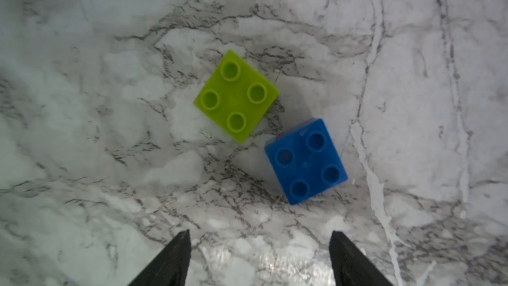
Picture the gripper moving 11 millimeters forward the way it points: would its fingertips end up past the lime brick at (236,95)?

no

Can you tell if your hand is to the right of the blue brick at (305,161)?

no

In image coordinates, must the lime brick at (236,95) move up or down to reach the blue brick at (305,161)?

down

